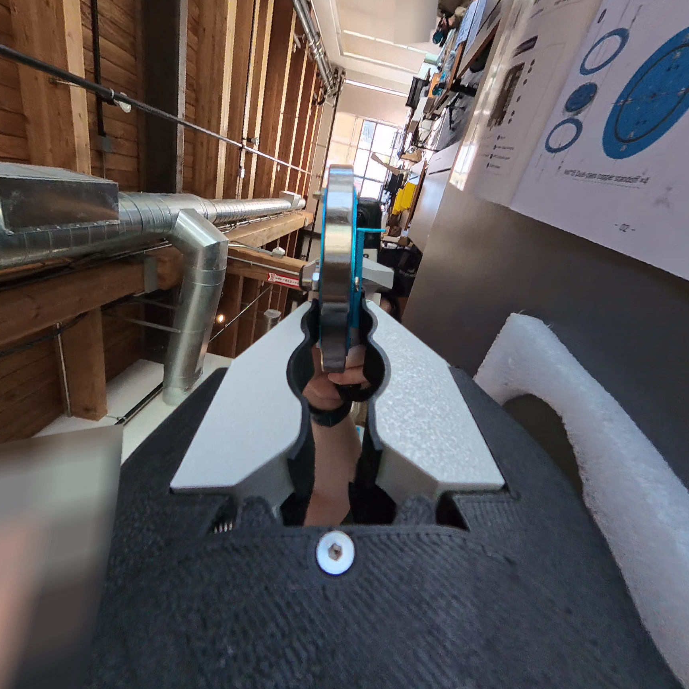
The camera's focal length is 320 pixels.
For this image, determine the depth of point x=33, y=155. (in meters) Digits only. 1.97
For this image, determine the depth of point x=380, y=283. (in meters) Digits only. 0.21
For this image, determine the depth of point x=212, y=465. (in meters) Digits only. 0.07
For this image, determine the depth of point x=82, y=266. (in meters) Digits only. 2.09
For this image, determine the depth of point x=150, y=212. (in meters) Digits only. 2.24
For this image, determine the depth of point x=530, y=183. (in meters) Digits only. 0.18
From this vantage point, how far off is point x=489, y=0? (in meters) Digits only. 2.17
